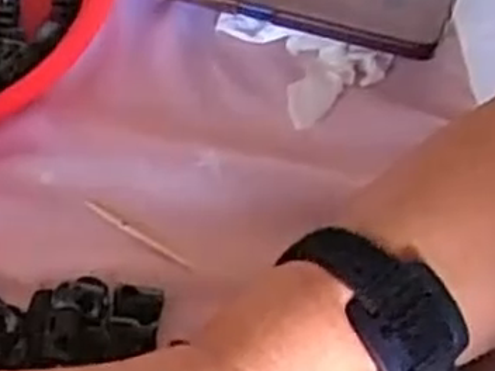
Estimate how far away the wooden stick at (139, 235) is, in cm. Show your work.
Endpoints: (86, 202), (191, 269)
Actual size ≈ 5.2 cm
Apparent size = √((191 − 86)² + (269 − 202)²) = 125 px
Focal length ≈ 920 px
Distance from the camera = focal length × actual size ÷ apparent size = 920 × 5.2 ÷ 125 = 38.3 cm
